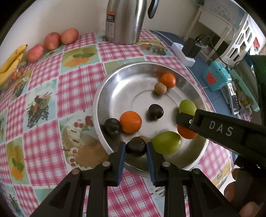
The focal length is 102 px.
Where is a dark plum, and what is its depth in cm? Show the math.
Position in the image: (136, 147)
Endpoints: (136, 136), (136, 157)
Size in pixels = 157 - 136 = 21 px
Actual size ≈ 2.6 cm
Distance = focal length * actual size / size in pixels = 102 * 2.6 / 21 = 12.6 cm
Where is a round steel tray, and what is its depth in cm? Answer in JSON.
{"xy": [106, 93], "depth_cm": 17.4}
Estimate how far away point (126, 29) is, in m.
0.230
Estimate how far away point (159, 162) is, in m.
0.079
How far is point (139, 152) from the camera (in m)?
0.115
